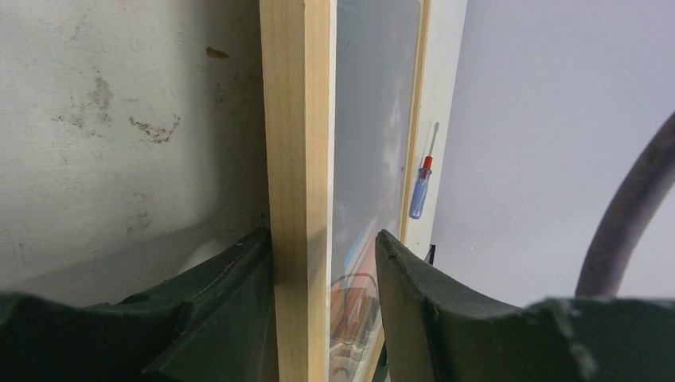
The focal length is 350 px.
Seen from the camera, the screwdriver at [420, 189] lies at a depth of 0.547 m.
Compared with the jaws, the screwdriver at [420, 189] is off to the right.
